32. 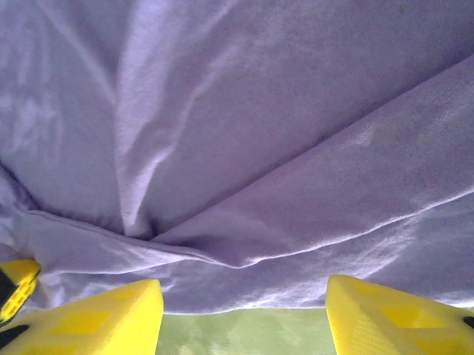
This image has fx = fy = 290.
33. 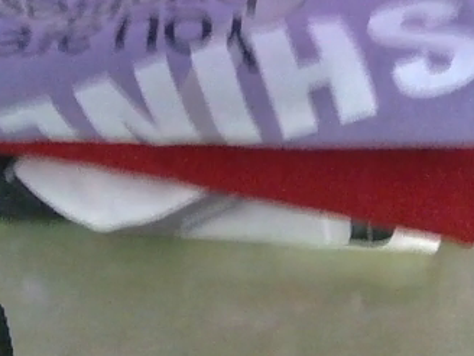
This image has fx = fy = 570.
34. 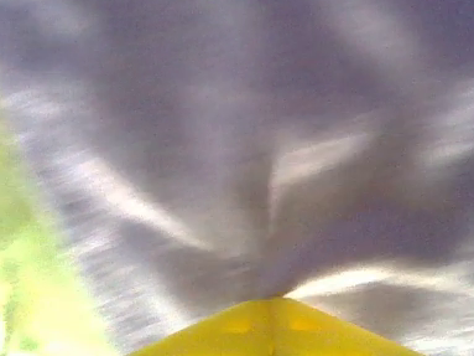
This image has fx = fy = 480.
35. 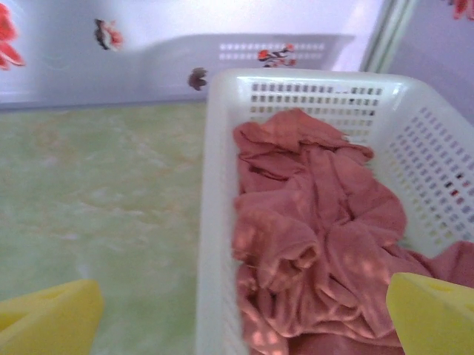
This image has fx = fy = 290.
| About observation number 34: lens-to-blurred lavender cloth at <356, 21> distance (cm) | 6.1 |
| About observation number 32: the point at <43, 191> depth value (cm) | 27.7 |
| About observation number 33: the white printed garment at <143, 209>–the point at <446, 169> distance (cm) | 10.2 |
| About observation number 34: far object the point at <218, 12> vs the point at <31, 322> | point at <31, 322> |
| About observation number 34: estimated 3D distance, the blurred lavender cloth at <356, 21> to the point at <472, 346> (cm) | 7.2 |
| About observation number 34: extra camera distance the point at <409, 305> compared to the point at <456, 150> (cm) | 2.4 |
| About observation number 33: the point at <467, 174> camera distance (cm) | 16.1 |
